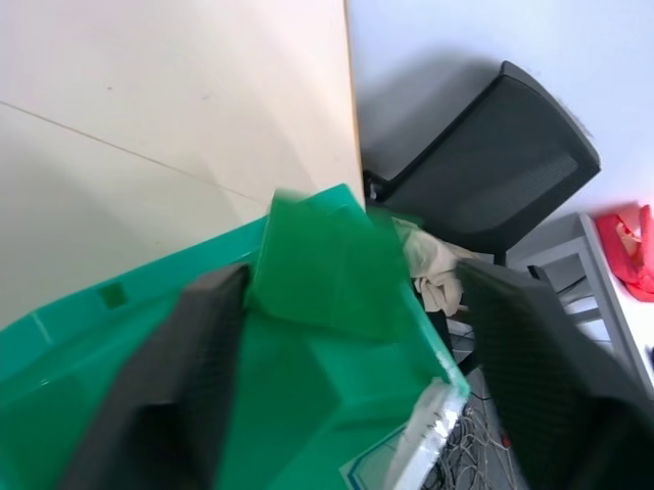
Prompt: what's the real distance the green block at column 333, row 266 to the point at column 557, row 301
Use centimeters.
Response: About 5.4 cm.

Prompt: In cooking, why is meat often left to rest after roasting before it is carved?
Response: So it keeps more of its juices

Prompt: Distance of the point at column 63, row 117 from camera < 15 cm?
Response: Nope.

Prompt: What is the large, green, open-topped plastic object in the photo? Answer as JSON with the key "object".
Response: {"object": "bin"}

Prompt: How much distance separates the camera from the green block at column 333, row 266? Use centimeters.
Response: About 11.0 cm.

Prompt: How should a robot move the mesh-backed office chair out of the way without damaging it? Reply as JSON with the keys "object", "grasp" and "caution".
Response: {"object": "black chair", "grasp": "hold the firm edge of the backrest frame", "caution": "push slowly and avoid poking the mesh or catching nearby cables"}

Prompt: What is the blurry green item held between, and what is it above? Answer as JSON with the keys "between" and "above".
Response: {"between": "the two dark gripper fingers", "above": "the green plastic container"}

